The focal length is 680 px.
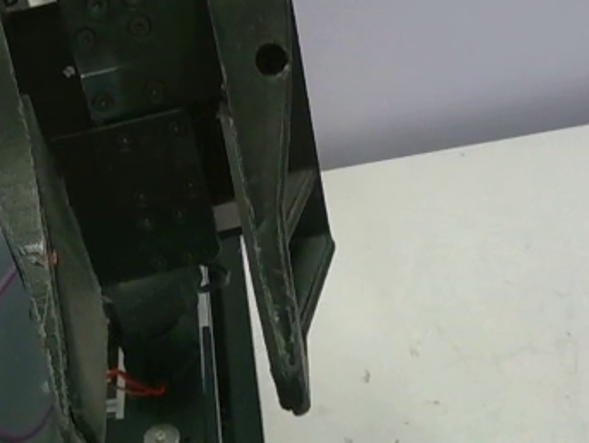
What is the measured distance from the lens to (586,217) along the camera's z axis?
68.8 cm

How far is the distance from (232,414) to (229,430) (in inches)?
0.59

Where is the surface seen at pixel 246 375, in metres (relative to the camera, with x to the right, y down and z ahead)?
(-0.043, 0.133, 0.587)

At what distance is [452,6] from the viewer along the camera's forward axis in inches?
28.36

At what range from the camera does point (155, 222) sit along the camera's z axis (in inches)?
7.20

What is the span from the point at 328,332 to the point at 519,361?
16.0 centimetres

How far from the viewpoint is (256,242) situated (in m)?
0.15

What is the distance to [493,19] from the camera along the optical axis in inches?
29.05

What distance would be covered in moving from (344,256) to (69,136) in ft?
1.77

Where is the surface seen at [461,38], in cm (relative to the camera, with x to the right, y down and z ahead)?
(17.8, -19.7, 74.7)

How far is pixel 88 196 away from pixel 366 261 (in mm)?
526

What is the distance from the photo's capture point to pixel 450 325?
606 mm

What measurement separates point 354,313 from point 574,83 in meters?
0.40

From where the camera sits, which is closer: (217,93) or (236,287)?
(217,93)

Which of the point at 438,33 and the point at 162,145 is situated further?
the point at 438,33

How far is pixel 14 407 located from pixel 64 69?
51.3 centimetres

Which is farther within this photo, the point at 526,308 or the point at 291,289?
the point at 526,308

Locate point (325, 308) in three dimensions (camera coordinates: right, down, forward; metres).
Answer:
(0.028, 0.081, 0.641)

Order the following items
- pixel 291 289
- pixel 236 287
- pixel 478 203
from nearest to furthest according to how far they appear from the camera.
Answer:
pixel 291 289 < pixel 236 287 < pixel 478 203

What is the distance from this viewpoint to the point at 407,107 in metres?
0.79

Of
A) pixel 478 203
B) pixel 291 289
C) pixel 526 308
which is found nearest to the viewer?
pixel 291 289

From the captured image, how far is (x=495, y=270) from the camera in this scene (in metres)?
0.65

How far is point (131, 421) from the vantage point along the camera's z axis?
0.55m
